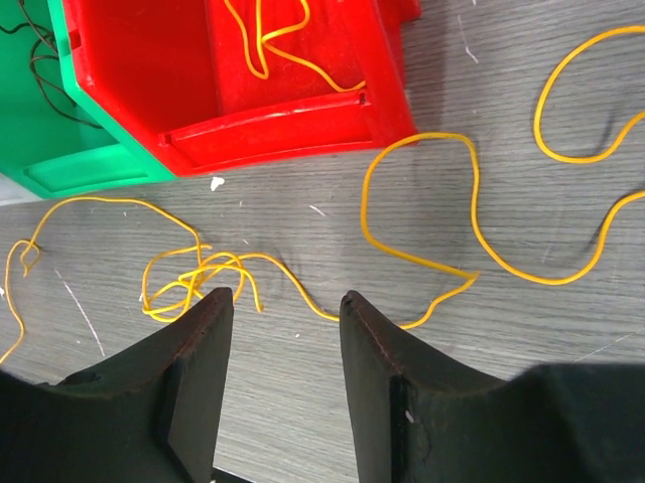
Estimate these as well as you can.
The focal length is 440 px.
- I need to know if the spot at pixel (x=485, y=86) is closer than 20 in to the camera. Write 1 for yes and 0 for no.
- 1
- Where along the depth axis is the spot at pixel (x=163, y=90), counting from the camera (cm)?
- 19.7 cm
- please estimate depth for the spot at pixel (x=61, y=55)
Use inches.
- 6.7 in
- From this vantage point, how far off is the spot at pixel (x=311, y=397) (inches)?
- 9.5 in
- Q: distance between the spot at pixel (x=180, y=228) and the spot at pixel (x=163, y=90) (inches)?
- 3.6 in
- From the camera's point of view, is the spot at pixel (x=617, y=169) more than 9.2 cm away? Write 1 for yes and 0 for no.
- 1
